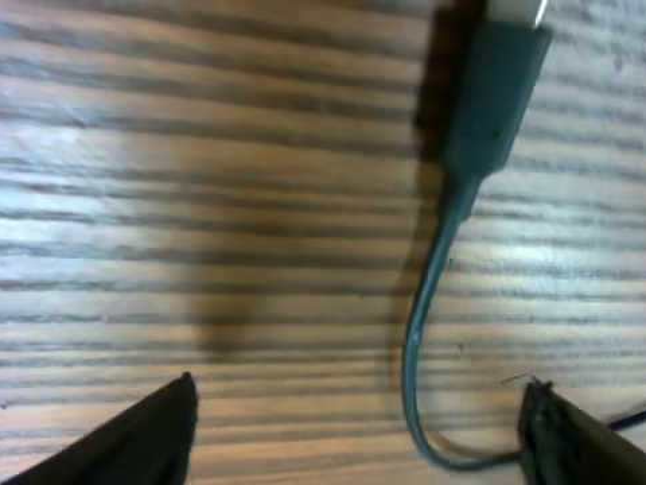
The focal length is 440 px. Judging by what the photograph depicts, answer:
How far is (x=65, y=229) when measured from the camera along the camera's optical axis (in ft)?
0.26

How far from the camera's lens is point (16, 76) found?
64 millimetres

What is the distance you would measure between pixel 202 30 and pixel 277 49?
0.01 meters

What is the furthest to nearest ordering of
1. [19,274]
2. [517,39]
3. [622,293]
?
1. [622,293]
2. [19,274]
3. [517,39]

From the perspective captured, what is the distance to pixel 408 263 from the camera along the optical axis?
9.3cm

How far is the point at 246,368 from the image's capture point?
0.358 feet

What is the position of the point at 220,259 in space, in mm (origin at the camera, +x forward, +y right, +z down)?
(88, -20, 3)

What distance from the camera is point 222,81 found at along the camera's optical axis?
67mm

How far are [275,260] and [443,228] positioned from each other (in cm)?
3.5

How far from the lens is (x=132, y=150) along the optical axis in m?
0.07

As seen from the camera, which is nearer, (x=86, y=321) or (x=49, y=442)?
(x=86, y=321)

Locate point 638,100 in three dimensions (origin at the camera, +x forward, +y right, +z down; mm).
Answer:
(74, 58, -26)

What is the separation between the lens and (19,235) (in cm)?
8.0

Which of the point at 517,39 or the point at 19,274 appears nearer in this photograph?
the point at 517,39

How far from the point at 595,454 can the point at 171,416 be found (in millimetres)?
73

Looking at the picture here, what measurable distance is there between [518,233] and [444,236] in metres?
0.02

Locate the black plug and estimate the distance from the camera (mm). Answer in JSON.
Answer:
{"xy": [498, 81], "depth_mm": 64}

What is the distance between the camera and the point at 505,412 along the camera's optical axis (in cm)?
13.8
